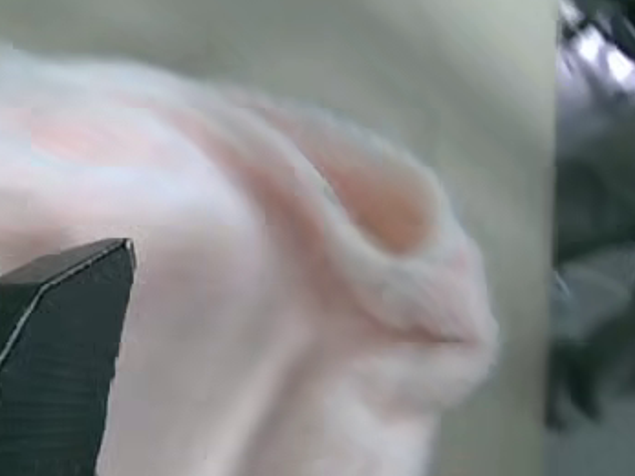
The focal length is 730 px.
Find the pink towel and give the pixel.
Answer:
[198, 308]

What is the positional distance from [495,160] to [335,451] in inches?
7.15

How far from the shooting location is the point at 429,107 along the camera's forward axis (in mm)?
312

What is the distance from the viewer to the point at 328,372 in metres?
0.191

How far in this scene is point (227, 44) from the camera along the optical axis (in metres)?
0.252

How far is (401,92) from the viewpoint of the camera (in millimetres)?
306

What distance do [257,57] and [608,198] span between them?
811 mm

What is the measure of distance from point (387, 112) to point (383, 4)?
0.261 ft

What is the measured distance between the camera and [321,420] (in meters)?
0.185

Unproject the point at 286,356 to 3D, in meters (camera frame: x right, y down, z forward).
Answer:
(-0.008, 0.030, 0.185)

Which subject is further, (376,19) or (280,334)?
(376,19)

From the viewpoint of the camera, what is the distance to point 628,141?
0.931 m

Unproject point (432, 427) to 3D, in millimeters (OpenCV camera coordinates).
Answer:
(33, 53, 207)

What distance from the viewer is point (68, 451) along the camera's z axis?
80 mm

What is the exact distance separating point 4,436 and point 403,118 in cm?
24.7

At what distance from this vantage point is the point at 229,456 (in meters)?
0.164

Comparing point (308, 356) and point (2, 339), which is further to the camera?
point (308, 356)

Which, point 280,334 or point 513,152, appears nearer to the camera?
point 280,334
